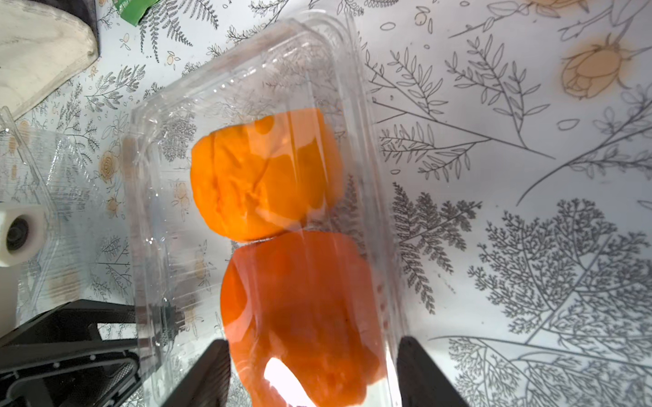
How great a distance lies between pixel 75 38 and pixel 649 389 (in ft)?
1.50

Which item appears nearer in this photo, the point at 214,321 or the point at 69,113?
the point at 214,321

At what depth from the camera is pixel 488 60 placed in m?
0.14

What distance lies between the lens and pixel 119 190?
0.921ft

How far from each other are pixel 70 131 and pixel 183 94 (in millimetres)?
194

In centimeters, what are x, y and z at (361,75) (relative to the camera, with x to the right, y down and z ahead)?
(1.9, -6.6, 16.6)

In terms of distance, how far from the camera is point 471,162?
0.474 ft

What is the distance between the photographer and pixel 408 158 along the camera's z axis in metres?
0.16

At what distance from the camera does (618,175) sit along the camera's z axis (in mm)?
122

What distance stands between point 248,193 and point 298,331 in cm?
5.6

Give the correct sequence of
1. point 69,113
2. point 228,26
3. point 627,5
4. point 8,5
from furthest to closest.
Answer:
point 69,113
point 8,5
point 228,26
point 627,5

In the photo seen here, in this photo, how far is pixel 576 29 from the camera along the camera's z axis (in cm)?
12.5

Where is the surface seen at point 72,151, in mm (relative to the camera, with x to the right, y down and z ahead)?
(-283, -54, 322)

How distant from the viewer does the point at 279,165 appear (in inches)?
5.18

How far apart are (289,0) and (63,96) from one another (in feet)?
1.04

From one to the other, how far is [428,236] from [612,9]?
0.11m

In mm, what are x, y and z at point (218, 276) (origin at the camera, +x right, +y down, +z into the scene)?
(-78, 49, 221)

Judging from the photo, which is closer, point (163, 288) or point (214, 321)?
point (214, 321)

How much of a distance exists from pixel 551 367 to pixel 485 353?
24 millimetres

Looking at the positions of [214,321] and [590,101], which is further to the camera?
[214,321]

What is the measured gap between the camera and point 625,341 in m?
0.12

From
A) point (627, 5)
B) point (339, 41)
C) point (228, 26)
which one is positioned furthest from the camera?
point (228, 26)

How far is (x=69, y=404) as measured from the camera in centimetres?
16.9
